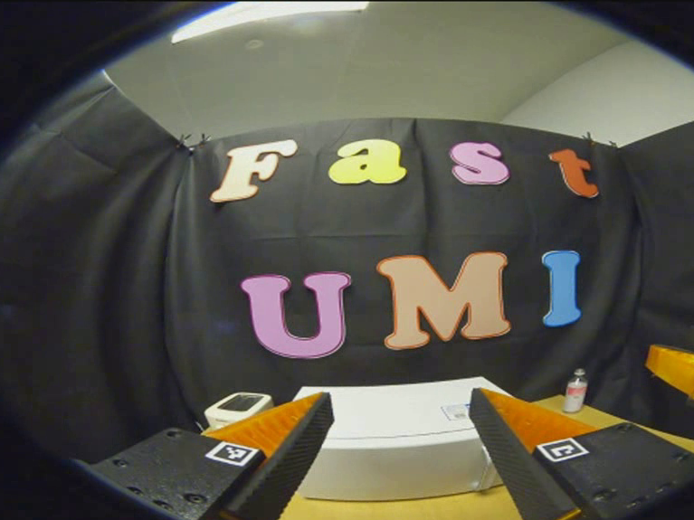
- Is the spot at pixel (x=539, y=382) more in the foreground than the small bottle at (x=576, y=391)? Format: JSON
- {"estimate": false}
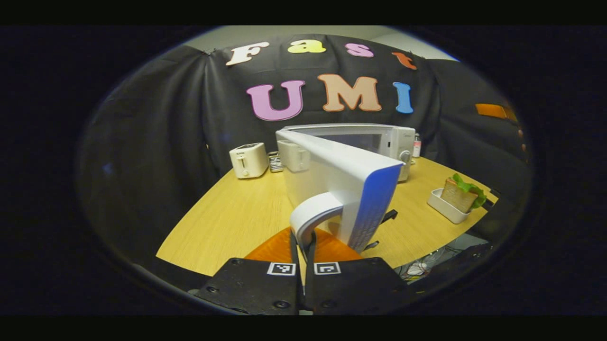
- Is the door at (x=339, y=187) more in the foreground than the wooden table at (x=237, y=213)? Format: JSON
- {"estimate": true}
